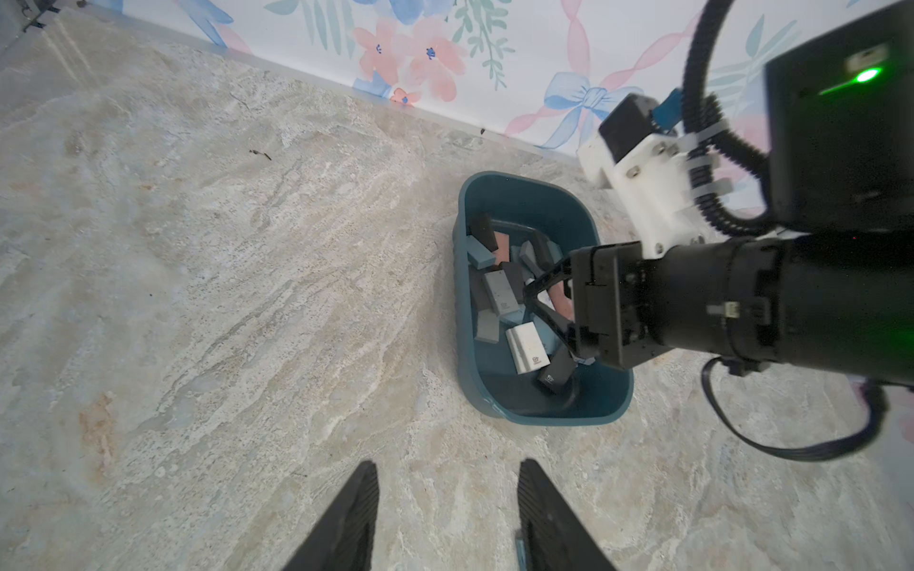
What's the sideways correction so the jaws line up with the white eraser at pixel [528, 351]? right 0.078 meters
Forward distance along the approach axis, fingertips to the blue eraser at pixel [480, 256]? 0.258 meters
The blue eraser at pixel [480, 256] sideways from the fingers: how far? right 0.032 meters
Tell me how much farther the gripper must advance to line up with the white eraser at pixel [528, 351]. 0.198 meters
